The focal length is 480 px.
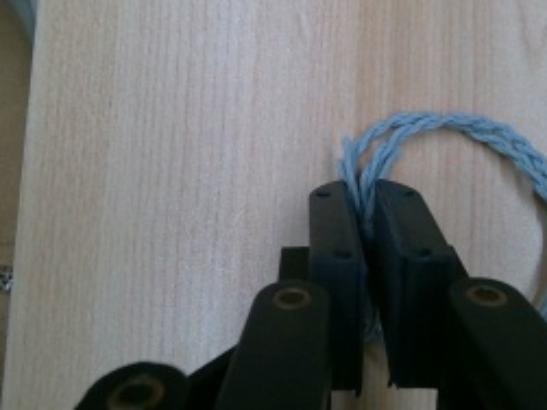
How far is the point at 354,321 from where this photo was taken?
0.074m

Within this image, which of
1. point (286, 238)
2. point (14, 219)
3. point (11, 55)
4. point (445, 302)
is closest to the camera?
point (445, 302)

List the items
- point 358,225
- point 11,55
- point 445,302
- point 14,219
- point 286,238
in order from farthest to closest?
point 11,55
point 14,219
point 286,238
point 358,225
point 445,302

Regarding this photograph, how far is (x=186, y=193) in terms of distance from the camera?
4.60 inches

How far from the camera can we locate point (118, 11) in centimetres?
12.2

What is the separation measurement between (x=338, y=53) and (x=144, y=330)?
0.265 ft

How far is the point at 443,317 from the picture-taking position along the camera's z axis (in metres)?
0.070

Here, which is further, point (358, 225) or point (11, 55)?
point (11, 55)

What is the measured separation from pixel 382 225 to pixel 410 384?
0.027m

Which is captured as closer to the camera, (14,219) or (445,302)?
(445,302)

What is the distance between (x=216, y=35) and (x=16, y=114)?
0.089 m

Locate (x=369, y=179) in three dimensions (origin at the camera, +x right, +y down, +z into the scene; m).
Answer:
(0.021, -0.006, 0.102)

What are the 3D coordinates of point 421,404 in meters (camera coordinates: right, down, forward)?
(0.034, 0.045, 0.105)

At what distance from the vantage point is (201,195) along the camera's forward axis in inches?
4.58

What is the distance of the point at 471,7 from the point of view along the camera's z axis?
4.25 inches

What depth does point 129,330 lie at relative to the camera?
0.386ft

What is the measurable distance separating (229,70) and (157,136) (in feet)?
0.078

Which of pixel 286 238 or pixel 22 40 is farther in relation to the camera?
pixel 22 40

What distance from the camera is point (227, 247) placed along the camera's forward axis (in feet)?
0.376

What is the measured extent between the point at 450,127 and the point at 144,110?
0.074 meters

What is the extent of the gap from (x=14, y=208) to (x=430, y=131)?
129mm

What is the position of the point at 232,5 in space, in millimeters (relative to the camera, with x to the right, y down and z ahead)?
(-10, -50, 117)

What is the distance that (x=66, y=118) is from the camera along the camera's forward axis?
123mm
